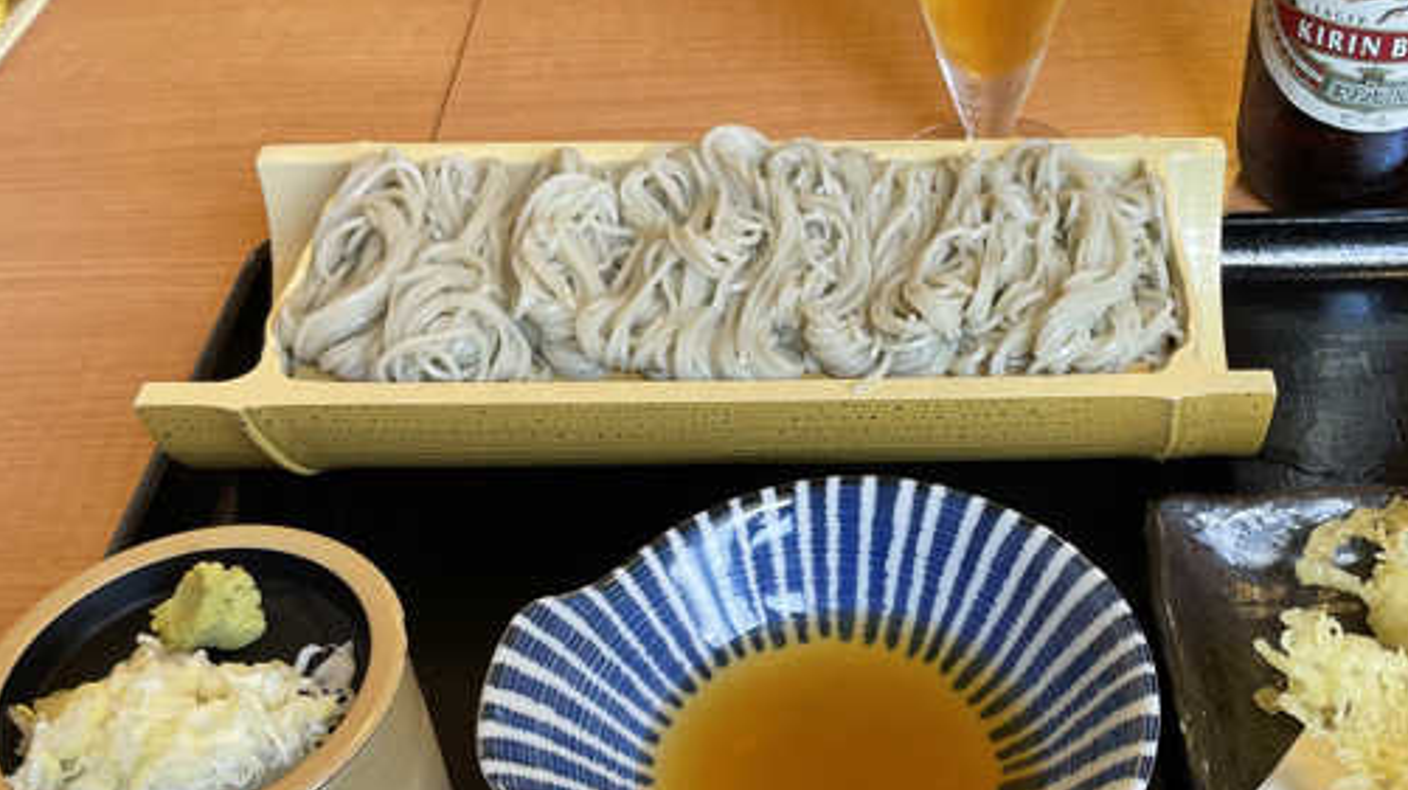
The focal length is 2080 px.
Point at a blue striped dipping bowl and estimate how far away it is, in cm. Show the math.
Pixel: (802, 594)
Opposite edges: (476, 735), (1156, 690)
Size in the image = sqrt((1156 - 476)**2 + (735 - 690)**2) = 681 px
Real size ~ 14.4 cm
Depth = focal length * real size / size in the image = 2080 * 14.4 / 681 = 44.0 cm
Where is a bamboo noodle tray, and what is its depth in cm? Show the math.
Pixel: (734, 414)
Opposite edges: (144, 389), (1266, 372)
Size in the image = sqrt((1266 - 144)**2 + (389 - 372)**2) = 1122 px
Real size ~ 26.1 cm
Depth = focal length * real size / size in the image = 2080 * 26.1 / 1122 = 48.4 cm
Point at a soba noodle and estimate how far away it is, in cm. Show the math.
Pixel: (732, 268)
Opposite edges: (293, 293), (1162, 260)
Size in the image = sqrt((1162 - 293)**2 + (293 - 260)**2) = 870 px
Real size ~ 21.4 cm
Depth = focal length * real size / size in the image = 2080 * 21.4 / 870 = 51.2 cm
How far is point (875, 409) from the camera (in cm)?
47.9
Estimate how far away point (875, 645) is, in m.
0.469
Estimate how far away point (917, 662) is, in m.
0.464
